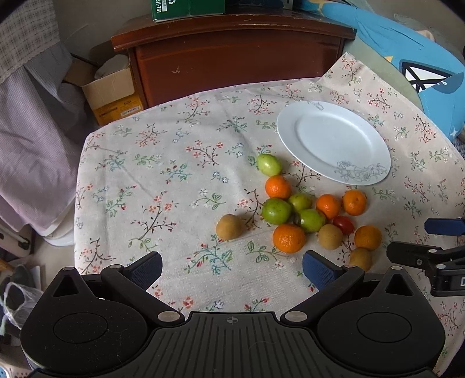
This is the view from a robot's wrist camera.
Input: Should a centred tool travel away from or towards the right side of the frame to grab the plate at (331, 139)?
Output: towards
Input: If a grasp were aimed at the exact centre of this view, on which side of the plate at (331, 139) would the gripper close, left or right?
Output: left
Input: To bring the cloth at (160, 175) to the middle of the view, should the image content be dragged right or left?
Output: right
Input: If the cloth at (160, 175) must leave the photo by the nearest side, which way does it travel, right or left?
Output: left
